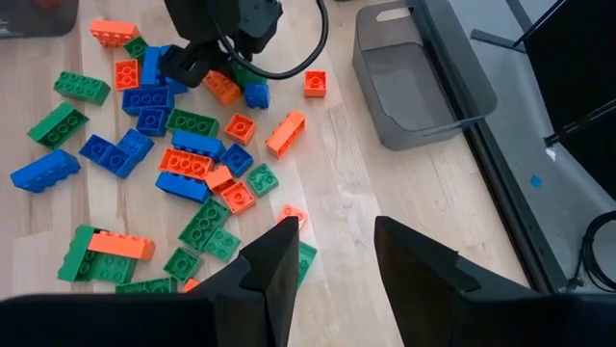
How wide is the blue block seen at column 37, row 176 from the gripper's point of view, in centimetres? 3.8 centimetres.
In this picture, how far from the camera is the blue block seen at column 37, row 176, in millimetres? 389 millimetres.
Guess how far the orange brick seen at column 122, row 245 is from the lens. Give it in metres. 0.368 metres.
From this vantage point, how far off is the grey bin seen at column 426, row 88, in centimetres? 48.7 centimetres.
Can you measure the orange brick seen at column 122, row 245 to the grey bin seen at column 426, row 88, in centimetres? 47.7 centimetres.
